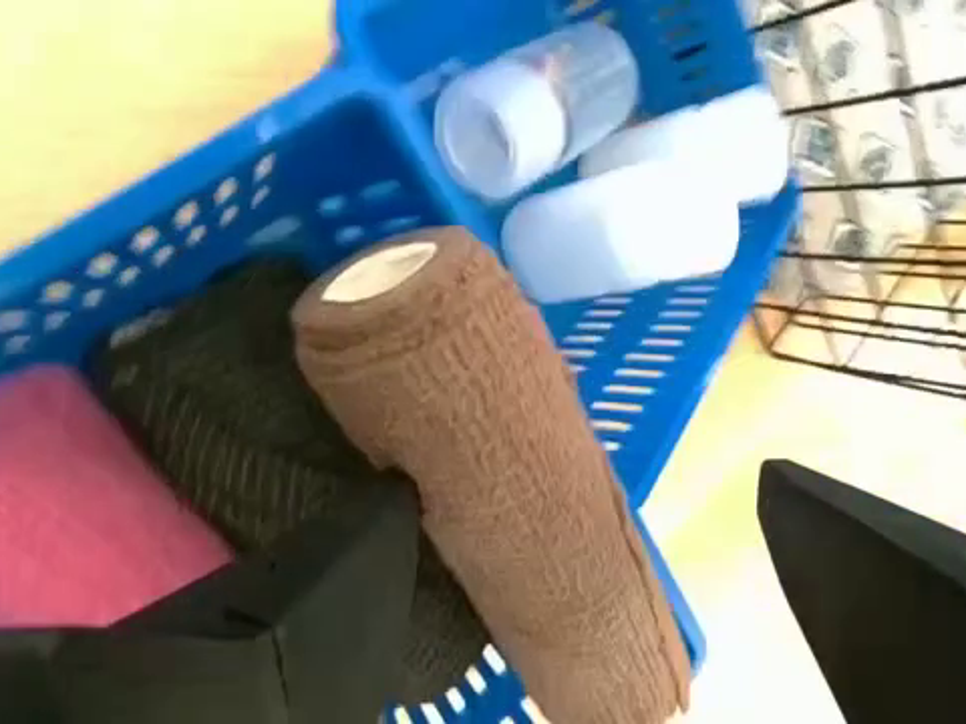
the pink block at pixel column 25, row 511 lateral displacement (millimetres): left 113
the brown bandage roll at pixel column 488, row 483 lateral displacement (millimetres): left 17
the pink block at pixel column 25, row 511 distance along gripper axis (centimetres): 1.6
